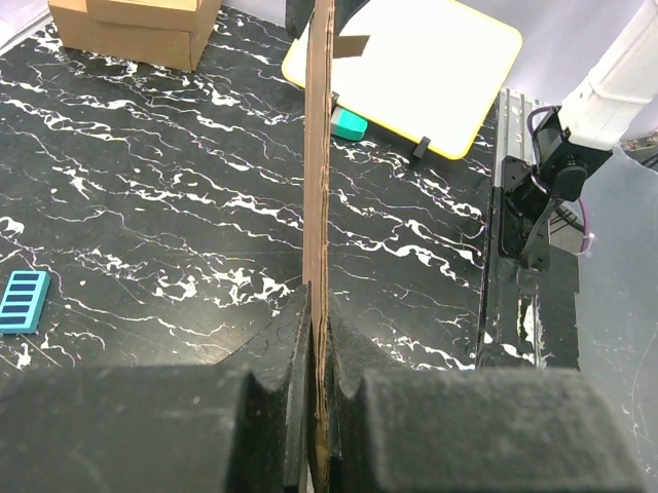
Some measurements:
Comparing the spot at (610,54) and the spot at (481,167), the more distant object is the spot at (481,167).
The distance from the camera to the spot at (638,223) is 628 mm.
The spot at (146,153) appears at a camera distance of 501 mm.
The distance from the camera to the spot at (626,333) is 506 mm.
